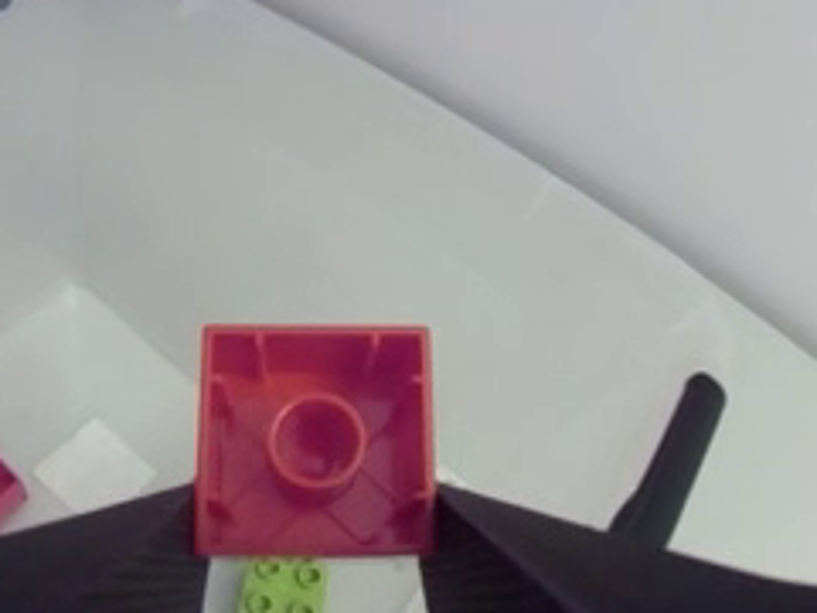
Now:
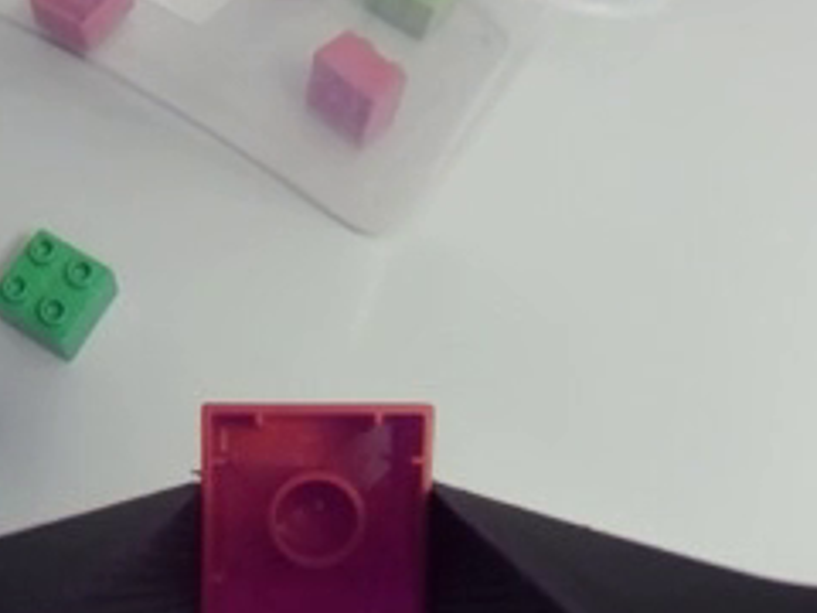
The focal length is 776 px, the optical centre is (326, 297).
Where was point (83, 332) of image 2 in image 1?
out of view
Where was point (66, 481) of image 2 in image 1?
out of view
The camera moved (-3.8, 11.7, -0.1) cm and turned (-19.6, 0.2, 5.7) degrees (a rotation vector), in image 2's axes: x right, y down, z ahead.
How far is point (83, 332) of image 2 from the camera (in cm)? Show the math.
Match in image 1: out of view, so can't triangulate
Estimated depth: about 25.2 cm
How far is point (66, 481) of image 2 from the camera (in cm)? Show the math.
Match in image 1: out of view, so can't triangulate
Estimated depth: about 24.1 cm
